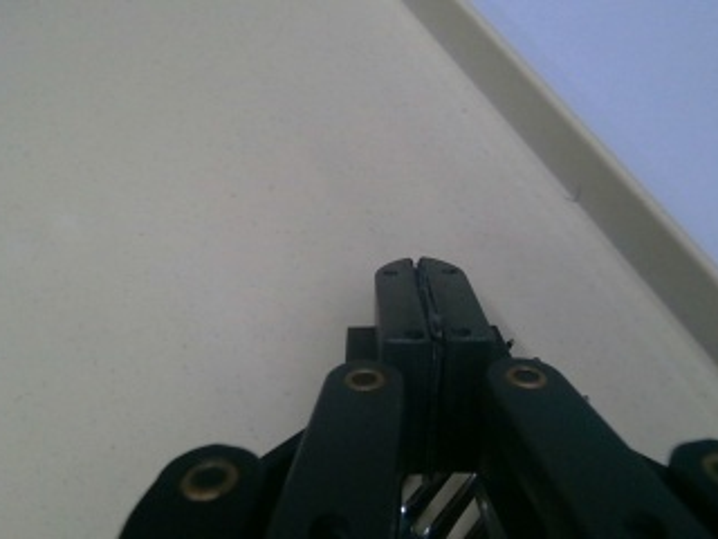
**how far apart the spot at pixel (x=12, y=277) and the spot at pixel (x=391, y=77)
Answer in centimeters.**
Taking depth into account, the spot at pixel (x=12, y=277) and the spot at pixel (x=391, y=77) are 11.8 centimeters apart.

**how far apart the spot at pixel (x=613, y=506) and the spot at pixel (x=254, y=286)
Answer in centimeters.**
Taking depth into account, the spot at pixel (x=613, y=506) and the spot at pixel (x=254, y=286) are 9.5 centimeters apart.

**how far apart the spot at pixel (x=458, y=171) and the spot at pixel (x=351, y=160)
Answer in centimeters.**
Taking depth into account, the spot at pixel (x=458, y=171) and the spot at pixel (x=351, y=160) are 3.0 centimeters apart.

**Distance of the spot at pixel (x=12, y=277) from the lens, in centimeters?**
The z-distance from the camera to the spot at pixel (x=12, y=277) is 12.9 centimeters.

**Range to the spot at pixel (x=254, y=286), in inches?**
The z-distance from the camera to the spot at pixel (x=254, y=286) is 4.9 inches.

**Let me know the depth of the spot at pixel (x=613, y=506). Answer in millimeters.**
Measured from the camera, the spot at pixel (x=613, y=506) is 47 millimeters away.

